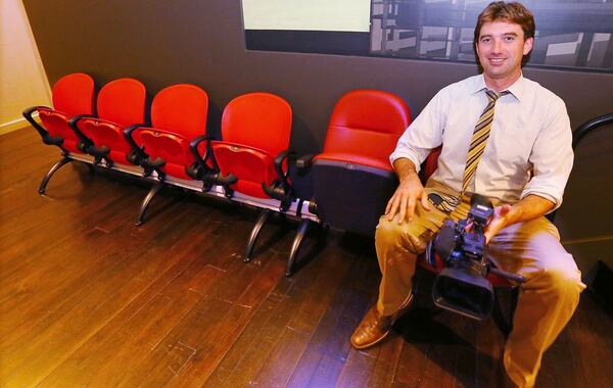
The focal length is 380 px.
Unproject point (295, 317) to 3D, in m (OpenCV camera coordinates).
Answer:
(-0.06, 0.66, 2.01)

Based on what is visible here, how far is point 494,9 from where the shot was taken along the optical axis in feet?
5.16

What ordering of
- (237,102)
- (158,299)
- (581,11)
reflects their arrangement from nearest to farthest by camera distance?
(581,11) < (158,299) < (237,102)

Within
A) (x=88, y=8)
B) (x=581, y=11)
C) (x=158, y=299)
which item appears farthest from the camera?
(x=88, y=8)

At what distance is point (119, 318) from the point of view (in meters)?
2.04

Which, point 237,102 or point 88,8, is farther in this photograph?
point 88,8

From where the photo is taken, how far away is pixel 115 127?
272 centimetres

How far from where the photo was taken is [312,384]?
1678 mm

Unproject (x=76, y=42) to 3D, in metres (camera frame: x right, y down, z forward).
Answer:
(-2.06, -1.36, 3.37)

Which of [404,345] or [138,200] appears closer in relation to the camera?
[404,345]

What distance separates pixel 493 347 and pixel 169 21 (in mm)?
2932

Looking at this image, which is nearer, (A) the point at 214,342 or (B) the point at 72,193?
(A) the point at 214,342

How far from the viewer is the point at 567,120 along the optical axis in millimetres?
1610

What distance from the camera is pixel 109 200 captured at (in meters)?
3.15

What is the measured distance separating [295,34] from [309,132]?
63cm

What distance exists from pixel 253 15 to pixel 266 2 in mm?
124

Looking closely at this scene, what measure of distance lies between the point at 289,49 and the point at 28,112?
2282 millimetres

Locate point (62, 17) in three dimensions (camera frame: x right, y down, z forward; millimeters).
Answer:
(-2147, -1553, 3320)

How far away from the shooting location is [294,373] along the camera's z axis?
1.73m

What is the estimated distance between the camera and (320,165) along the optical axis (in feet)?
5.84

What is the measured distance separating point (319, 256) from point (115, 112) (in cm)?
206

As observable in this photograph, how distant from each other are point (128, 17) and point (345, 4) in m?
1.85

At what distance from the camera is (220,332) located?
1939 millimetres
